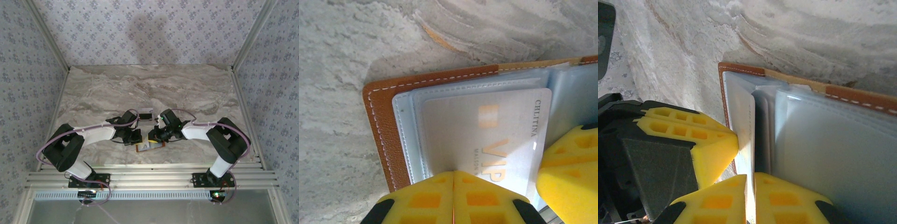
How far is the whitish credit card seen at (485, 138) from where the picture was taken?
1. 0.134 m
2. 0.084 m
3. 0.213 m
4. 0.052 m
2

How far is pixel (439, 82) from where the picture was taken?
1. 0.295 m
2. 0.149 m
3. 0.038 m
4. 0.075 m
4

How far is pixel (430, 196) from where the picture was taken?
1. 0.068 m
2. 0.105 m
1

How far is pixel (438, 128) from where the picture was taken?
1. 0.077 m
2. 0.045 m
1

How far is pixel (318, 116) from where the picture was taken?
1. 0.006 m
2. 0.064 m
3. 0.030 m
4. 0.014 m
2

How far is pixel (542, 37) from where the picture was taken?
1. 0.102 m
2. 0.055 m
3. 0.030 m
1

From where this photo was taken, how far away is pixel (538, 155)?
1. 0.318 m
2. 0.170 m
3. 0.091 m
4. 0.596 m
3

